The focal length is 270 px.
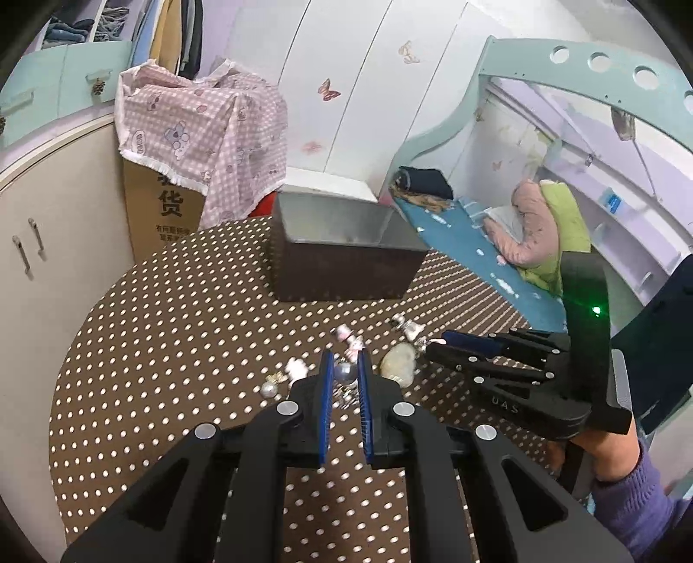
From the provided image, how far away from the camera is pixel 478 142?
1417 mm

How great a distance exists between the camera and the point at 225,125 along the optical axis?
0.600 m

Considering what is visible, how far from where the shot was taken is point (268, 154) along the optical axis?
3.368 ft

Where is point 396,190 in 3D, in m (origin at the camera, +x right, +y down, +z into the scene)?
(0.278, -0.564, 1.426)

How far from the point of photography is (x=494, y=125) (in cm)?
132.9

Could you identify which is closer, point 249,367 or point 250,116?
point 249,367

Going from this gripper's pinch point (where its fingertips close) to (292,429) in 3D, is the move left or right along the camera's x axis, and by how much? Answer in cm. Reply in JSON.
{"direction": "left", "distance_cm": 1.7}

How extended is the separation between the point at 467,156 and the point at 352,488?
1861 mm

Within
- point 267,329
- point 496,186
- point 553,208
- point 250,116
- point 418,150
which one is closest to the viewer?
point 267,329

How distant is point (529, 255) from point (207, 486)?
1.511 metres

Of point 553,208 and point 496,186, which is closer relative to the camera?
point 553,208

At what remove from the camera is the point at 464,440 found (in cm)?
6.6

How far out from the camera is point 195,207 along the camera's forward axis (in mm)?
791

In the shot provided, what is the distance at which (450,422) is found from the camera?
0.195 m

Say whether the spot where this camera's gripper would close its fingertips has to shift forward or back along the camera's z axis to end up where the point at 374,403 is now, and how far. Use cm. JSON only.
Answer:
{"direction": "back", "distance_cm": 4.8}

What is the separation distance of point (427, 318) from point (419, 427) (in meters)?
0.227

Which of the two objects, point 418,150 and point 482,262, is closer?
point 482,262

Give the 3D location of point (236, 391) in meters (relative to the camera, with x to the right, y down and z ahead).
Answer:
(-0.078, 0.071, 0.167)

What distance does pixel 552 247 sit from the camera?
43.00 inches

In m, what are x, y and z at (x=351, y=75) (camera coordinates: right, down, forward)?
(0.023, -1.163, 1.103)

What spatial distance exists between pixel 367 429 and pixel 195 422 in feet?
0.430

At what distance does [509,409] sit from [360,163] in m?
1.598

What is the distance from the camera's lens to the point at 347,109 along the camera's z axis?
1.248 m

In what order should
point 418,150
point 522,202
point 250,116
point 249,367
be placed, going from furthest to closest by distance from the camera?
point 418,150
point 522,202
point 250,116
point 249,367

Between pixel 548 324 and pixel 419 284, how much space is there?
3.486ft

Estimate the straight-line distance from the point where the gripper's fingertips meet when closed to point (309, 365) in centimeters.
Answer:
8.1

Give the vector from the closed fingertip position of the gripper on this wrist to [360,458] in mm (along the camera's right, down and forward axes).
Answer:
(9, 80, 26)
